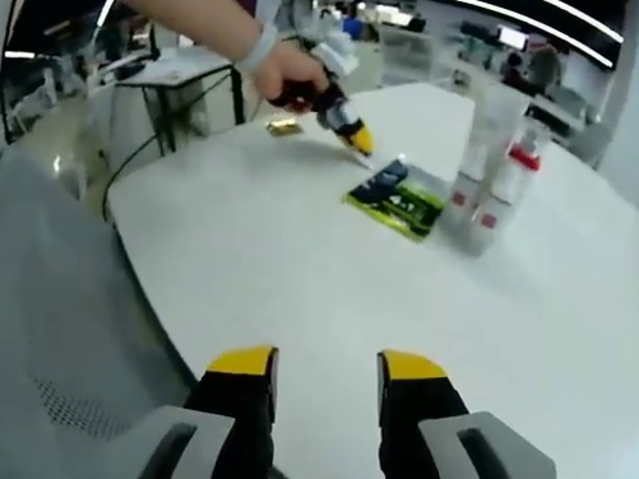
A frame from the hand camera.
the gold sachet @ (282, 125) distance to camera: 50.1 cm
the tall white tube @ (485, 150) depth value: 23.7 cm
viewer distance to the red-capped bottle @ (514, 182): 21.7 cm
farther item, pixel (278, 400) vs the green sachet @ (399, 199): The green sachet @ (399, 199)
